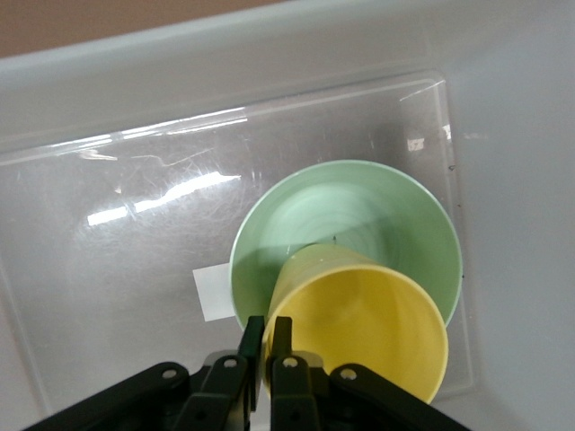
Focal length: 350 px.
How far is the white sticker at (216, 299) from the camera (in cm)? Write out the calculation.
Physical size ≈ 3.5 cm
Edges: (210, 267), (220, 318)
Size in the image = √((220 − 210)² + (318 − 267)²) = 52 px
Depth = focal length × physical size ÷ size in the image = 350 × 3.5 ÷ 52 = 23.6 cm
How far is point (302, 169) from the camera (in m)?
0.194
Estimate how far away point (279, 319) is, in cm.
15.9
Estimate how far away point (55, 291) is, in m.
0.218
